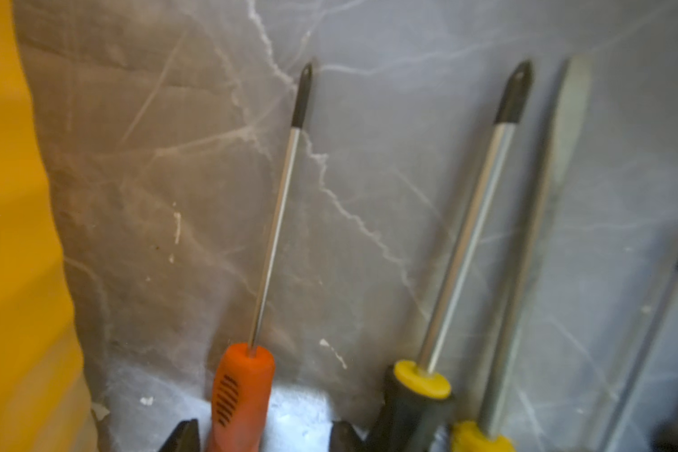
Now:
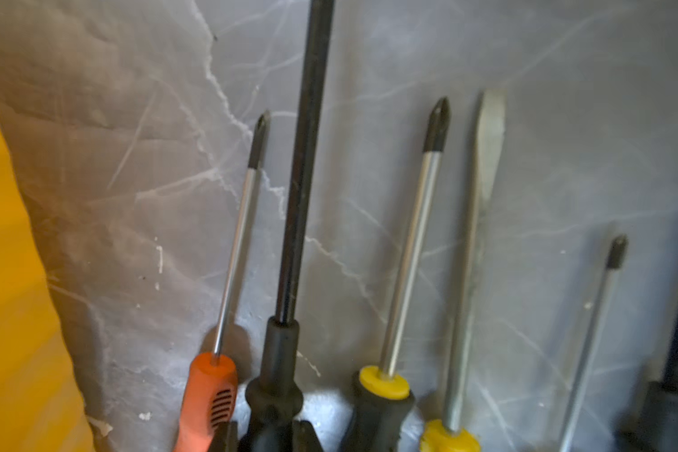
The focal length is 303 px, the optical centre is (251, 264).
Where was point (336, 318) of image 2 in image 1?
[371, 306]
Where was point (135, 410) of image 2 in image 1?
[136, 394]
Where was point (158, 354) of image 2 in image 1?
[167, 334]
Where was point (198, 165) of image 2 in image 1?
[230, 122]
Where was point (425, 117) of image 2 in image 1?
[499, 83]
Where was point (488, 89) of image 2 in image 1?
[575, 56]
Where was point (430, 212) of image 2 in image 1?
[490, 195]
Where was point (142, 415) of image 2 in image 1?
[143, 399]
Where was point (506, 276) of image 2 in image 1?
[563, 271]
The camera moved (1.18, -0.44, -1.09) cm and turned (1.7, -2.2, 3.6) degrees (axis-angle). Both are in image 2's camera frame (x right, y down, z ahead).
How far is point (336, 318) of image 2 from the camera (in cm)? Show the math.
Same point in image 1: (371, 306)
Lens distortion: small
Corrected for the turn = (371, 306) rotated by (-1.7, 2.2, -3.6) degrees = (388, 308)
Disparity in x = 388 - 336 = 52 px
Pixels from centre = 388 - 251 = 137 px
Depth = (focal length × move right - pixels from centre × move ahead) / disparity = (303 × 1.18 - 137 × (-1.09)) / 52 = (357.54 - (-149.33)) / 52 = 506.87 / 52 = 9.7 cm
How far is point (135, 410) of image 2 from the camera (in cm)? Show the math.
Same point in image 1: (136, 394)
Lens distortion: small, but non-square pixels can throw off triangulation
Depth ≈ 11.9 cm
